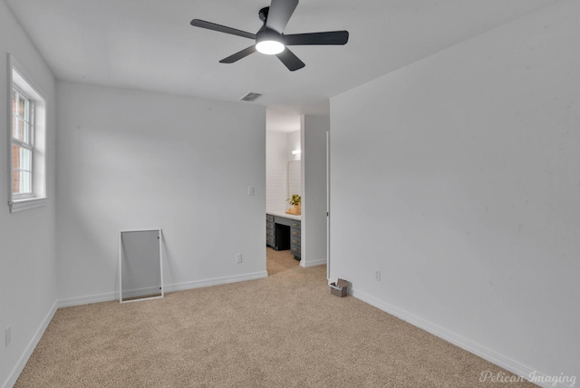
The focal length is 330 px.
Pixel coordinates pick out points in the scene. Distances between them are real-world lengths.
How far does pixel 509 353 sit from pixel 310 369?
1.44 meters

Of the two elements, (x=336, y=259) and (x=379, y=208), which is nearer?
(x=379, y=208)

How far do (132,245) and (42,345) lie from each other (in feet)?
4.64

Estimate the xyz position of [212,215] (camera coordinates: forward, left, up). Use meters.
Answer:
(4.37, 1.04, -0.29)

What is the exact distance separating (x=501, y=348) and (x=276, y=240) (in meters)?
4.57

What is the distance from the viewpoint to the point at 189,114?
4230 mm

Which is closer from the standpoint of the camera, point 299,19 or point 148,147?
point 299,19

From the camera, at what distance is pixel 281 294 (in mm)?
3980

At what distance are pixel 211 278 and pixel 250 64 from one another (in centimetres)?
276

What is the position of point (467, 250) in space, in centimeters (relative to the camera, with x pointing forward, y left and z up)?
(263, -143, -46)

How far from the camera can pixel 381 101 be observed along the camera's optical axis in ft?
11.5

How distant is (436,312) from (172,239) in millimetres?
3100

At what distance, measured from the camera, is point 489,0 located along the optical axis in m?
2.08

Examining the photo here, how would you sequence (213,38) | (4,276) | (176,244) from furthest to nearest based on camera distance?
(176,244) > (213,38) > (4,276)

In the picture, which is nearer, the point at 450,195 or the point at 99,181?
the point at 450,195

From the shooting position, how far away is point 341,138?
4098 mm

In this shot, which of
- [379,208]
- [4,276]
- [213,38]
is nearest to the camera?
[4,276]

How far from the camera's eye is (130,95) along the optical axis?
392cm

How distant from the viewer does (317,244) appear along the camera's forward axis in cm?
548

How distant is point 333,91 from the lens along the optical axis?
398cm

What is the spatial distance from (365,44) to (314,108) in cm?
214

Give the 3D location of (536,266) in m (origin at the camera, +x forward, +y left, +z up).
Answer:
(2.20, -1.66, -0.49)

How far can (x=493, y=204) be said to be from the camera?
245 centimetres
